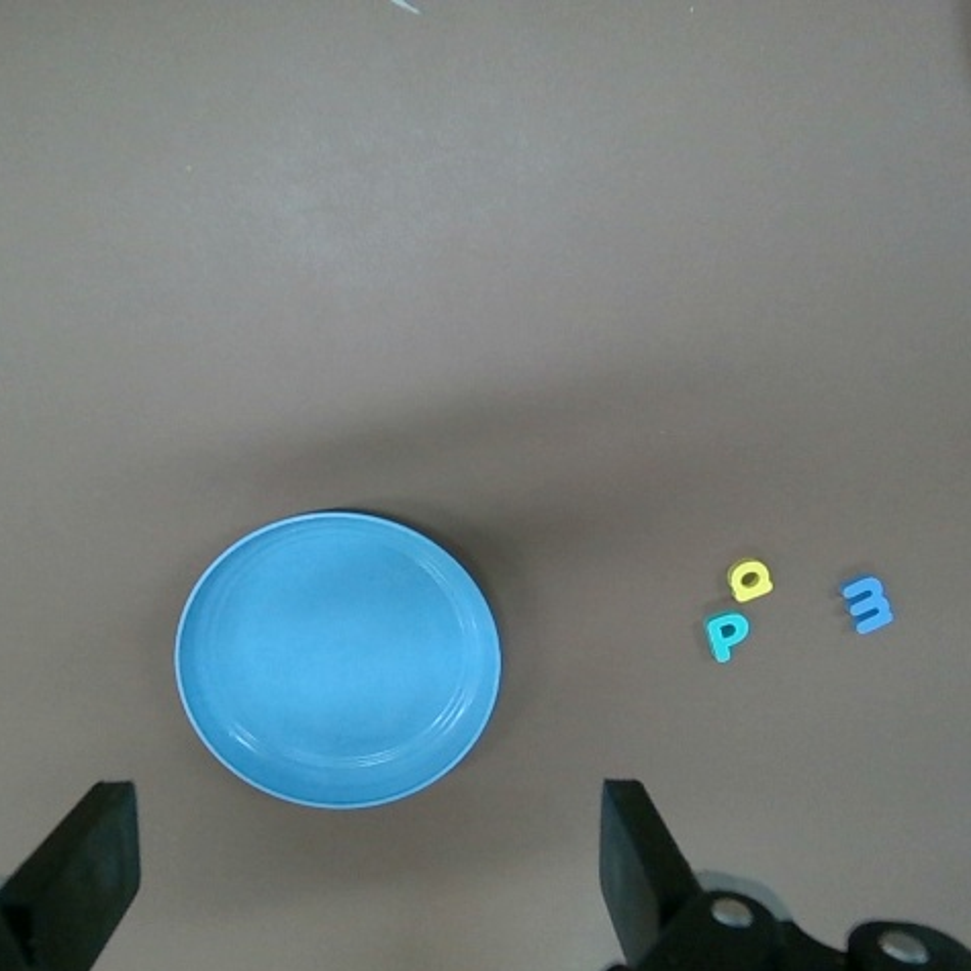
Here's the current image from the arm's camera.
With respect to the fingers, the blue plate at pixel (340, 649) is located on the left.
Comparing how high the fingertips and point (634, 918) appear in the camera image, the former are higher.
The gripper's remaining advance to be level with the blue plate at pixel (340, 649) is 33 centimeters.
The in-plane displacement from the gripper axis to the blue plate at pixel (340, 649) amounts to 4 centimeters to the left and 6 centimeters down.
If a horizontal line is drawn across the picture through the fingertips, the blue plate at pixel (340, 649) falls above it.
